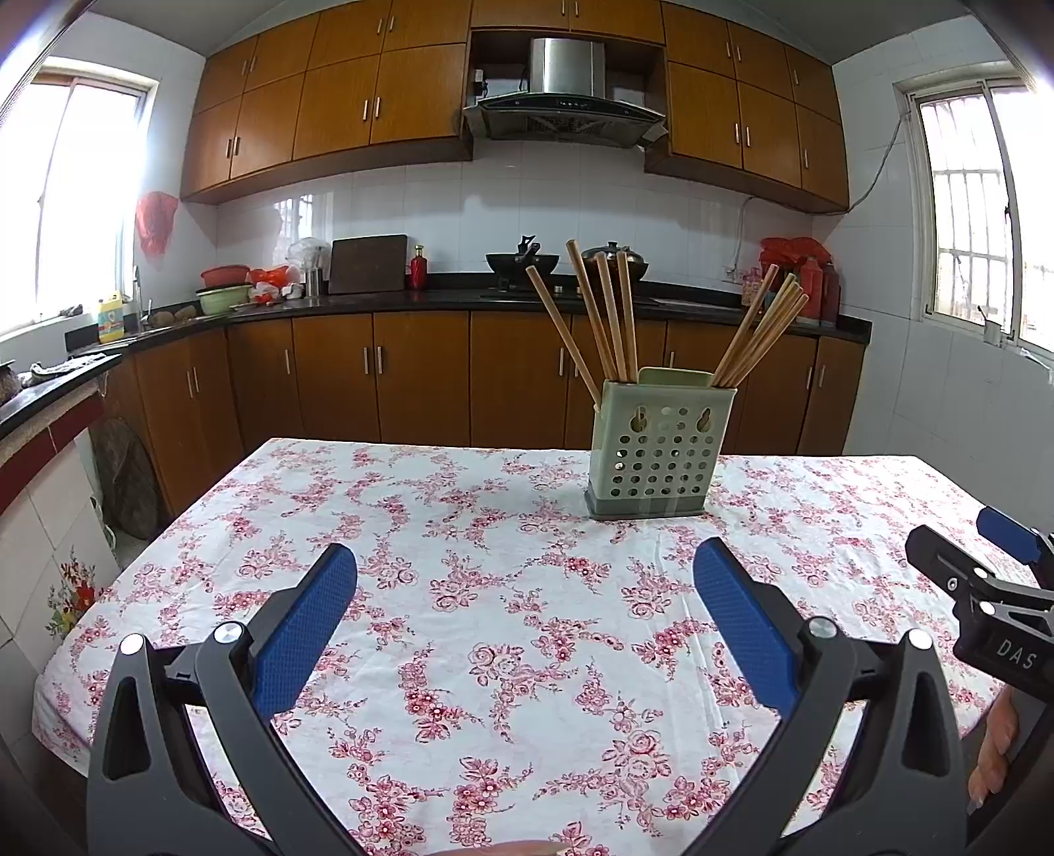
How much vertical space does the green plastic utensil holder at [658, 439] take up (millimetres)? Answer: around 136 millimeters
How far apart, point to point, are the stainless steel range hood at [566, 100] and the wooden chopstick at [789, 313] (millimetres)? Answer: around 1522 millimeters
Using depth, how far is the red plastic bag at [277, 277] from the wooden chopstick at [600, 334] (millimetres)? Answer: around 2109 millimeters
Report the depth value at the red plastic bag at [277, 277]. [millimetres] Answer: around 1753 millimeters
